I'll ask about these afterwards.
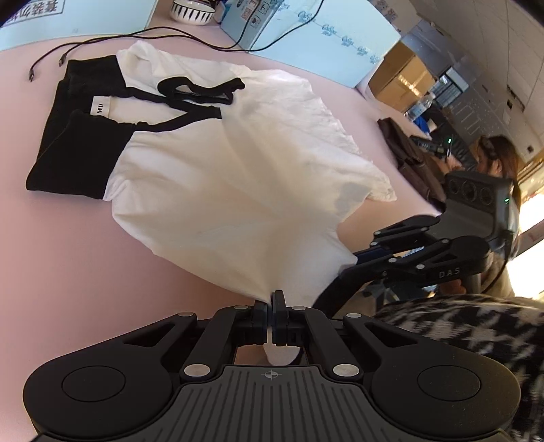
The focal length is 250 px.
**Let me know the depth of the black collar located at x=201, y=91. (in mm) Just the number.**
281

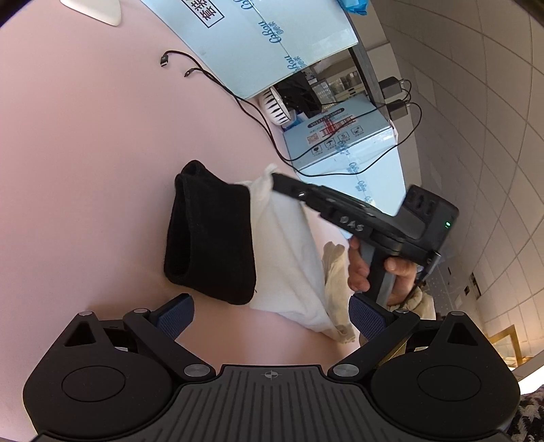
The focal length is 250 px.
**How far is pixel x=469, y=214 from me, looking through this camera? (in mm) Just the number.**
3333

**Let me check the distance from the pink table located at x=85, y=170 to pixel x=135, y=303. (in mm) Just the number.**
89

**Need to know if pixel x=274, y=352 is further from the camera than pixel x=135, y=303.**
Yep

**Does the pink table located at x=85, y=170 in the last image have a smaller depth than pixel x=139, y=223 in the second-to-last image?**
Yep

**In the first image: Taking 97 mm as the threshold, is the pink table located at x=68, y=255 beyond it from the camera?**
Yep

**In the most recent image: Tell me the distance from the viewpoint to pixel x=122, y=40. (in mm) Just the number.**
188

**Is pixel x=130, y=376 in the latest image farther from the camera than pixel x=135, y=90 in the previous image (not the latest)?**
Nope

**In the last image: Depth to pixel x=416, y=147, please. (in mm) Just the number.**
4435

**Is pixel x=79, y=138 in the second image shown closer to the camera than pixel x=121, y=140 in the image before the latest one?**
Yep

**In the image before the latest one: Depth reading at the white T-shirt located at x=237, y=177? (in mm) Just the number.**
246

